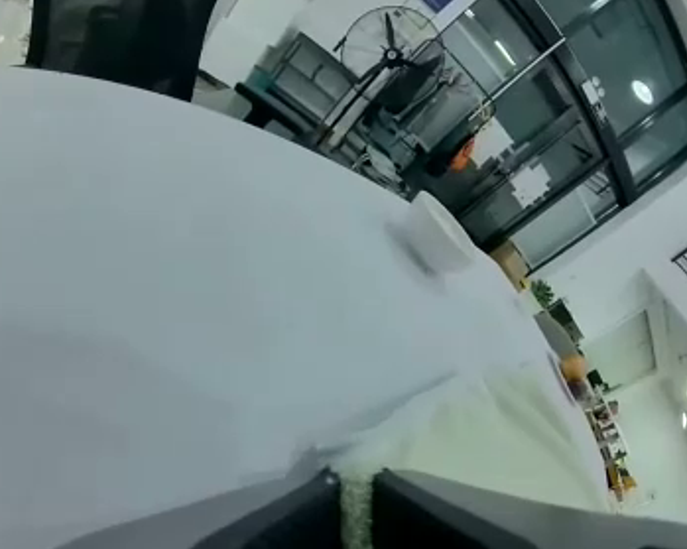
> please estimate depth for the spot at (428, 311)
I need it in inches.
Depth: 10.1 in.
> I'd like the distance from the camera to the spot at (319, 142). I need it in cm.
259.6 cm, roughly.
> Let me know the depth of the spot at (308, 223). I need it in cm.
Looks like 21.2 cm.
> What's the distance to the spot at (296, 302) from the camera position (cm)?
Looks like 15.3 cm.
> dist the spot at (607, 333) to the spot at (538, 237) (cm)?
About 267.7 cm apart.
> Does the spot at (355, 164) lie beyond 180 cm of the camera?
yes
